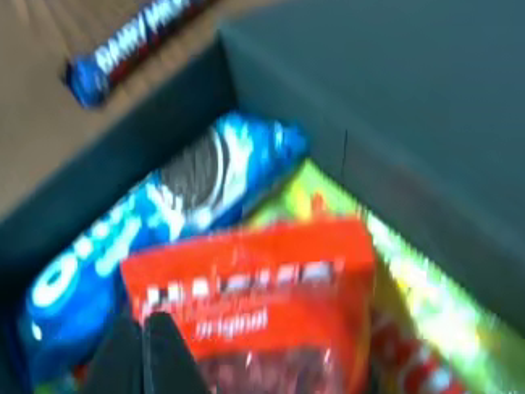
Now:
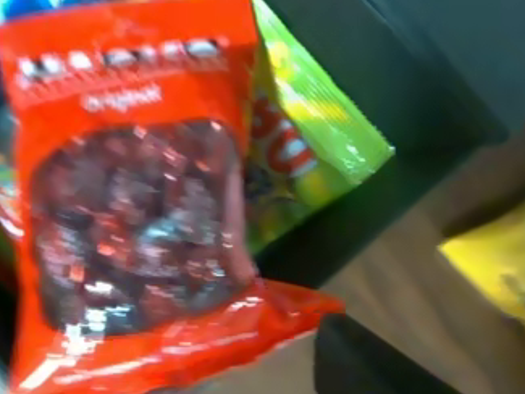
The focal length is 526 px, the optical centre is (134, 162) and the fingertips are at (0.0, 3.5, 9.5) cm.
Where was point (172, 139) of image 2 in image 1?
[281, 368]
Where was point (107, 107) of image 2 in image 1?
[217, 334]
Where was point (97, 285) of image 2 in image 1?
out of view
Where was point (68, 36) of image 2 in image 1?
[186, 265]
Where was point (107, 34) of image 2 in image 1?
[222, 262]
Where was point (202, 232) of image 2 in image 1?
out of view
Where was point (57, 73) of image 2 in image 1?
[176, 300]
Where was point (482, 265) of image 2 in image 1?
out of view
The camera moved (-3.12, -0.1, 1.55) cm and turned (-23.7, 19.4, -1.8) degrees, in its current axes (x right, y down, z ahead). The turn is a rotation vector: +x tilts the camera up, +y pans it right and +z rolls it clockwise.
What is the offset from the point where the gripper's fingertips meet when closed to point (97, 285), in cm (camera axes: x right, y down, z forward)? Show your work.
Match in image 1: out of view, so can't triangulate
Estimated depth ≈ 14.9 cm
Right of the camera = (x − centre x) × depth / focal length = (97 − 134) × 14.9 / 526 = -1.0 cm
Down from the camera = (y − centre y) × depth / focal length = (285 − 162) × 14.9 / 526 = 3.5 cm
From the fingertips = (right, down, depth) − fingertips = (-1.0, 3.5, 14.9) − (0.0, 3.5, 9.5) = (-1.0, 0.0, 5.4) cm
Would the fingertips close on that exact spot? no
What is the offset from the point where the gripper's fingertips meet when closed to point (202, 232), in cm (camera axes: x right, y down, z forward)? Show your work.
Match in image 1: out of view, so can't triangulate
Estimated depth ≈ 15.5 cm
Right of the camera = (x − centre x) × depth / focal length = (202 − 134) × 15.5 / 526 = 2.0 cm
Down from the camera = (y − centre y) × depth / focal length = (232 − 162) × 15.5 / 526 = 2.1 cm
From the fingertips = (right, down, depth) − fingertips = (2.0, 2.1, 15.5) − (0.0, 3.5, 9.5) = (2.0, -1.4, 6.0) cm
Would the fingertips close on that exact spot? no
